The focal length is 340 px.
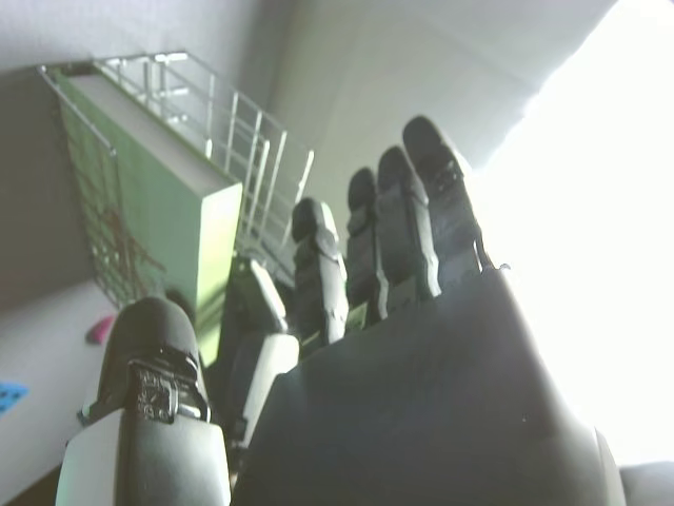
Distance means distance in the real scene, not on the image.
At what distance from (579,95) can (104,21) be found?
39.8 centimetres

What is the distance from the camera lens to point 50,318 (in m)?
0.376

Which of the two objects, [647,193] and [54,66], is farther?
[647,193]

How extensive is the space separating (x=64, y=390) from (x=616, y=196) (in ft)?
2.505

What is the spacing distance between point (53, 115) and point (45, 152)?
3.2 centimetres

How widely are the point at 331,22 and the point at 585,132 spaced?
0.285m

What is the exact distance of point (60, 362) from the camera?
0.445 m

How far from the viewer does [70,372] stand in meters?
0.477

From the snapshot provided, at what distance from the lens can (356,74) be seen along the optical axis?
1.267ft

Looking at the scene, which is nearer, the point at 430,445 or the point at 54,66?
the point at 430,445

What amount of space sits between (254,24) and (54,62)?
0.185 m

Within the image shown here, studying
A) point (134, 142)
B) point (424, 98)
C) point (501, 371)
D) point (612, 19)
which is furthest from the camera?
point (424, 98)

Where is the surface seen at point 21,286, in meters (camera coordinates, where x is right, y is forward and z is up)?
(-0.321, 0.320, -0.023)

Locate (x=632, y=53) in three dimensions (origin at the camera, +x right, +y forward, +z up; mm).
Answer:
(237, 287, 180)

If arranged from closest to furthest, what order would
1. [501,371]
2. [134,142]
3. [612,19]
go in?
[501,371], [134,142], [612,19]

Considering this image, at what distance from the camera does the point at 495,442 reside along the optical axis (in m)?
0.056

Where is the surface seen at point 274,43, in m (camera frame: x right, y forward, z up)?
(-0.091, 0.379, 0.243)

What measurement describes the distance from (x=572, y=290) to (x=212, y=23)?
0.493m

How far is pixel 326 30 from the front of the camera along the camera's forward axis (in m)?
0.371

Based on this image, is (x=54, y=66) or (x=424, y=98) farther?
(x=424, y=98)

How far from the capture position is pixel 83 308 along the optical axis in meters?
0.411

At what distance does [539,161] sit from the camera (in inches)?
14.38

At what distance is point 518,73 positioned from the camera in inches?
12.89
